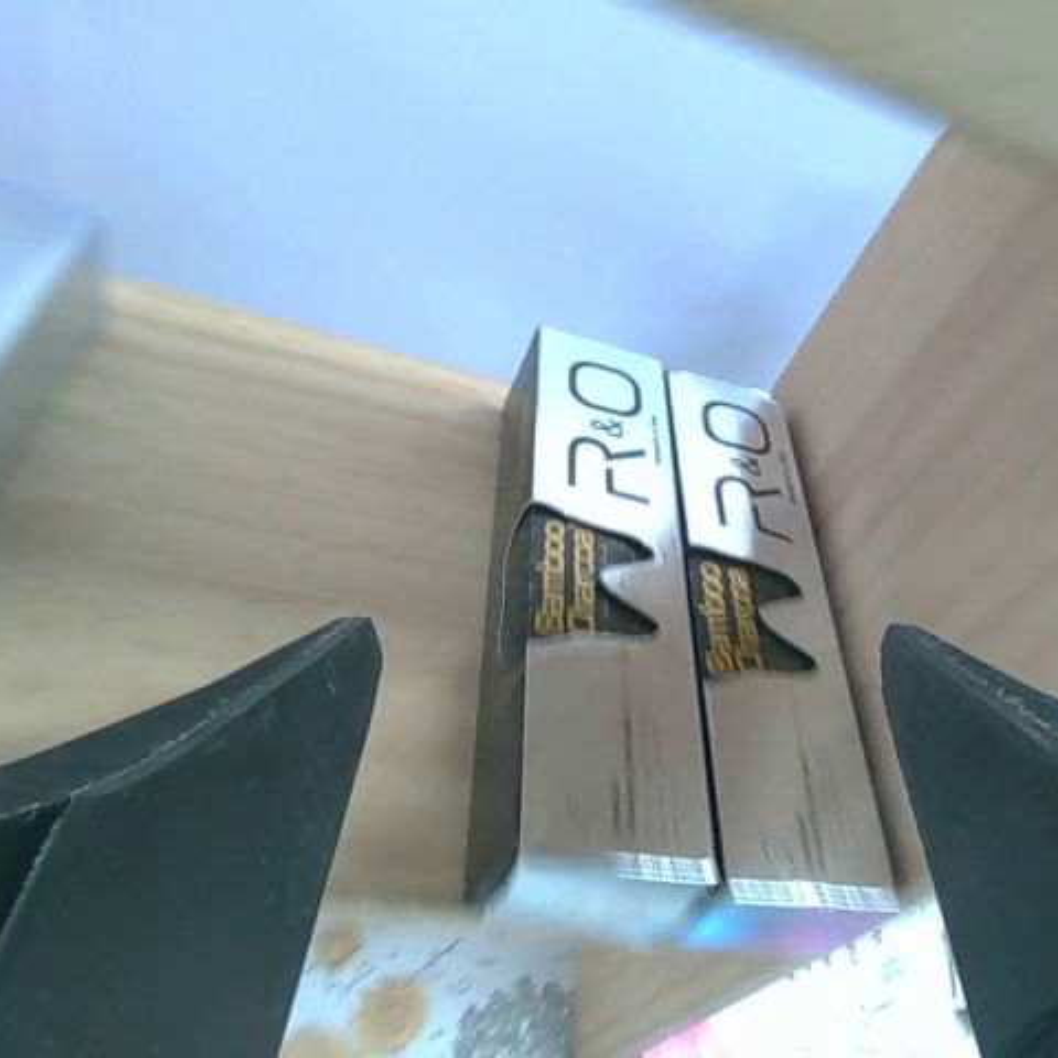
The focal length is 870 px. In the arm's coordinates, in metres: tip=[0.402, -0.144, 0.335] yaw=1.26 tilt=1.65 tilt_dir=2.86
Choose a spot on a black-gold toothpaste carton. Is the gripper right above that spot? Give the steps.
Black-gold toothpaste carton: pixel (591, 838)
Going straight down, the gripper lands at: (523, 795)
Error right in the image ≈ 0.016 m
Error up in the image ≈ -0.007 m
Image right, in the arm's axes = (cos(yaw), sin(yaw)) = (cos(1.26), sin(1.26)) = (0.306, 0.952)
Image up, in the arm's axes = (-sin(yaw), cos(yaw)) = (-0.952, 0.306)
Move = error right × image right + error up × image up = 0.016 × (0.306, 0.952) + (-0.007) × (-0.952, 0.306) = (0.012, 0.013) m
New position = tip + move = (0.402, -0.144) + (0.012, 0.013) = (0.414, -0.131) m
Length of the move = √(0.012² + 0.013²) = 0.018 m
Lined up (within 0.02 m)? 0.018 < 0.02, so yes
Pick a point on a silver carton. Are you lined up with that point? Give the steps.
Silver carton: pixel (23, 252)
Going straight down, the gripper lands at: (523, 795)
Error right in the image ≈ -0.157 m
Error up in the image ≈ 0.128 m
Image right, in the arm's axes = (cos(yaw), sin(yaw)) = (cos(1.26), sin(1.26)) = (0.306, 0.952)
Image up, in the arm's axes = (-sin(yaw), cos(yaw)) = (-0.952, 0.306)
Move = error right × image right + error up × image up = -0.157 × (0.306, 0.952) + 0.128 × (-0.952, 0.306) = (-0.170, -0.110) m
New position = tip + move = (0.402, -0.144) + (-0.170, -0.110) = (0.232, -0.254) m
Length of the move = √((-0.170)² + (-0.110)²) = 0.202 m
Lined up (within 0.02 m)? 0.202 ≥ 0.02, so no
